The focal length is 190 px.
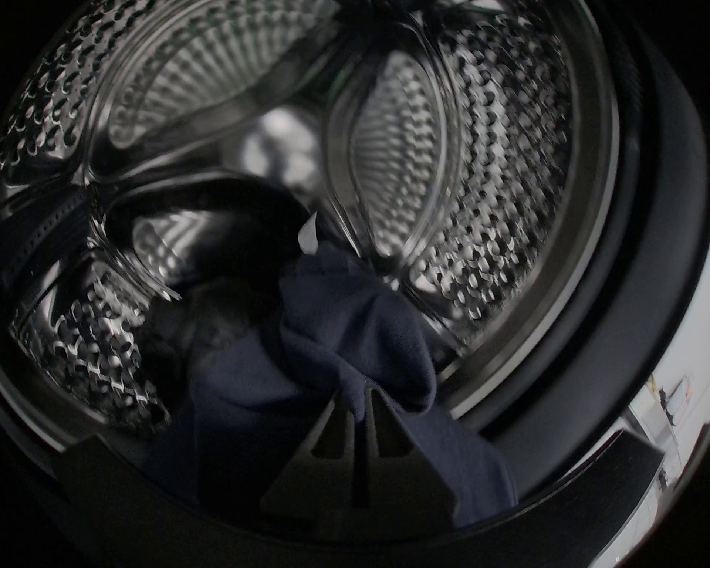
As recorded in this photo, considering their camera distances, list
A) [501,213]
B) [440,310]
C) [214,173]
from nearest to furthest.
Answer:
1. [214,173]
2. [501,213]
3. [440,310]

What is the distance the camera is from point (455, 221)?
0.837ft

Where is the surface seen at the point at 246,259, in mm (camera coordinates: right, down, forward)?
(-133, -30, 219)

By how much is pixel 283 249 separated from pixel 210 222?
0.090 metres

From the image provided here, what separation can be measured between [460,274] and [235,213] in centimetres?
28.5

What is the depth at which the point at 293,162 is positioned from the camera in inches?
6.60

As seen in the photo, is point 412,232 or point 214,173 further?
point 412,232

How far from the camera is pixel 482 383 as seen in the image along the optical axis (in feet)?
0.338

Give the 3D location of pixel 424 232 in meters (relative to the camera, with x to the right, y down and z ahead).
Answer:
(0.114, -0.083, 0.298)

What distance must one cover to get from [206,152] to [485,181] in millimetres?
320

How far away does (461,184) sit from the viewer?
0.241 m

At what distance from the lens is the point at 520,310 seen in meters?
0.109

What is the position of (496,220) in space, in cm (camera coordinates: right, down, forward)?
(17.6, -7.7, 19.8)

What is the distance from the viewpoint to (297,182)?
181 millimetres

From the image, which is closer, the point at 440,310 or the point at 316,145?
the point at 316,145

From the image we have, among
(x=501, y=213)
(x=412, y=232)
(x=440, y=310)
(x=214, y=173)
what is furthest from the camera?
(x=412, y=232)

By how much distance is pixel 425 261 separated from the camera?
28.8 cm

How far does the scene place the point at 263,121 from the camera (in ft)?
0.432

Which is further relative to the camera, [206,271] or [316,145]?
[206,271]

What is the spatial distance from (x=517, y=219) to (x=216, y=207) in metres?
0.333

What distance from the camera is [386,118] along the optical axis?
197mm

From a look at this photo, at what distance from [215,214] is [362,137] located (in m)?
0.186

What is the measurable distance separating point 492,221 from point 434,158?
0.458ft
